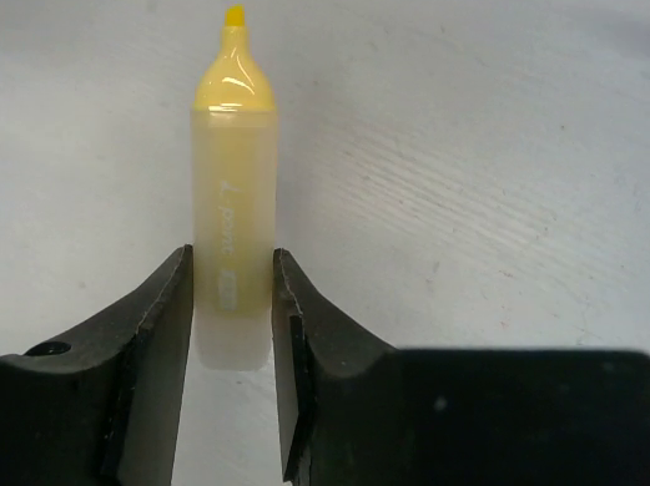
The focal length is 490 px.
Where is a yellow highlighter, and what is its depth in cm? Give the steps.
Location: (233, 116)
Edges: (194, 188), (275, 188)
Span in the image = 275 - 194 = 81 px
Physical span ≈ 2.3 cm
Distance from the camera = focal length × physical span / span in the image = 490 × 2.3 / 81 = 13.9 cm
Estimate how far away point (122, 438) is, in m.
0.064
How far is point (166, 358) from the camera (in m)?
0.095
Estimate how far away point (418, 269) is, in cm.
22.5
